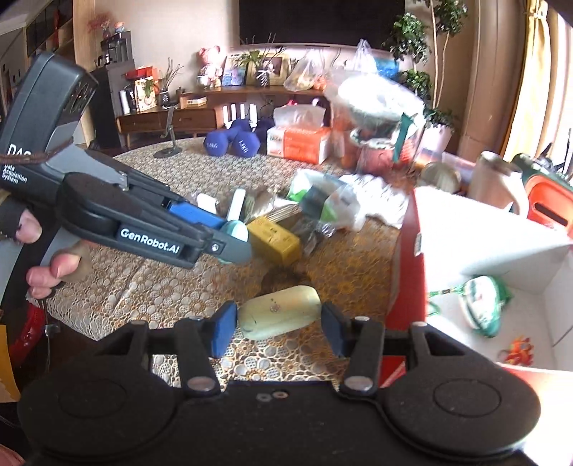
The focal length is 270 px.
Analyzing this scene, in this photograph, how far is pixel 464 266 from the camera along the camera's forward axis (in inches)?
11.81

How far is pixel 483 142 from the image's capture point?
3.945 ft

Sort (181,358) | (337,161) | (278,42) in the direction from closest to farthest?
(181,358), (337,161), (278,42)

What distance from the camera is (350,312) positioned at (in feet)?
0.908

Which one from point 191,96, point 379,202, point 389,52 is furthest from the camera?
point 191,96

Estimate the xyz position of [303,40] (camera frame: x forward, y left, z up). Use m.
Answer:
(1.465, -0.152, 1.431)

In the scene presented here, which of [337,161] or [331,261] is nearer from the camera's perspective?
[331,261]

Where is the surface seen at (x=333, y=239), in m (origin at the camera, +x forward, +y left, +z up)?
(0.370, -0.073, 0.008)

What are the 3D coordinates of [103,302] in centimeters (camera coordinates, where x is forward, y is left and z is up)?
(27.9, 22.6, -7.3)

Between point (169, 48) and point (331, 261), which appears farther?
point (169, 48)

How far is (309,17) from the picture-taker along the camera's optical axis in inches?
52.23

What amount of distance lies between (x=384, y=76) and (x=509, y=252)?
69.53 inches

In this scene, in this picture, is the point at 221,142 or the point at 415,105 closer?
the point at 415,105

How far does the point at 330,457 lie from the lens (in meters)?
0.036

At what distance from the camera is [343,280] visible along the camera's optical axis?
1.022ft

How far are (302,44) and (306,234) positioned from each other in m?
1.822

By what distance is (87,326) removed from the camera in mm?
254

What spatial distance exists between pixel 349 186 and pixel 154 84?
8.218ft

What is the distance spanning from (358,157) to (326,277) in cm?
32.8

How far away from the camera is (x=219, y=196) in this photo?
18.32 inches

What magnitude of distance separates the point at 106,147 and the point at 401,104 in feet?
9.857

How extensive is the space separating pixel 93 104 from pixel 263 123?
105.34 inches

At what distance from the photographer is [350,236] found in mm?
376
